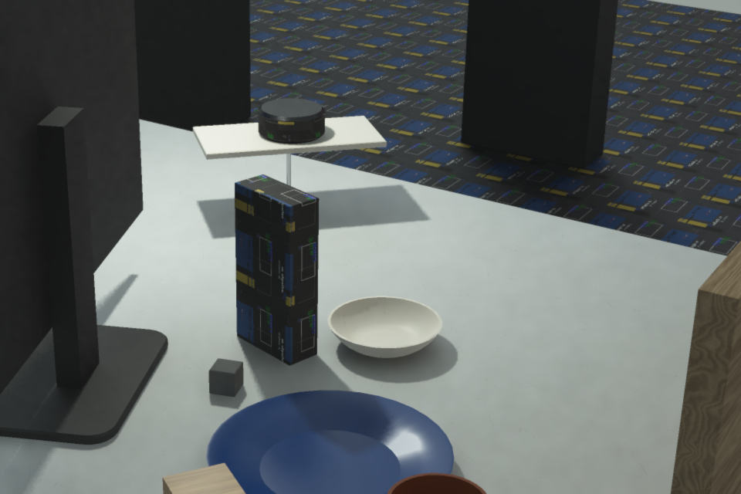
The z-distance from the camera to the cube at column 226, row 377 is 1.34 m.
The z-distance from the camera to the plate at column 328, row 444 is 1.27 m.
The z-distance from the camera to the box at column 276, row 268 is 1.38 m.
